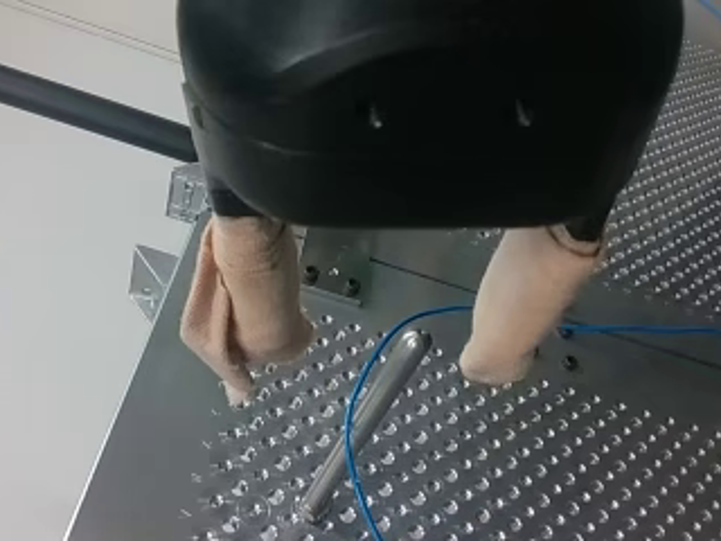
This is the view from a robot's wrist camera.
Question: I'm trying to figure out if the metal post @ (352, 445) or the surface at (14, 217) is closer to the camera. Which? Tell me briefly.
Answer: I'd say the metal post @ (352, 445).

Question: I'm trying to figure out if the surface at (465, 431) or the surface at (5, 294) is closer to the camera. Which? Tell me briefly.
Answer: I'd say the surface at (465, 431).

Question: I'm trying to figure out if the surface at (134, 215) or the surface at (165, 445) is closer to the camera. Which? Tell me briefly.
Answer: I'd say the surface at (165, 445).

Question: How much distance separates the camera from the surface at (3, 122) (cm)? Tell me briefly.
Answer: I'd say 151 cm.

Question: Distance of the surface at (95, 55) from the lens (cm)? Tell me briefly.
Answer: Estimated at 165 cm.

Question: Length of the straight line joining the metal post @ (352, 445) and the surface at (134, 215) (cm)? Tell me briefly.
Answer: 126 cm

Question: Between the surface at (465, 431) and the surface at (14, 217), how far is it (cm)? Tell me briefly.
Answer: Around 120 cm.

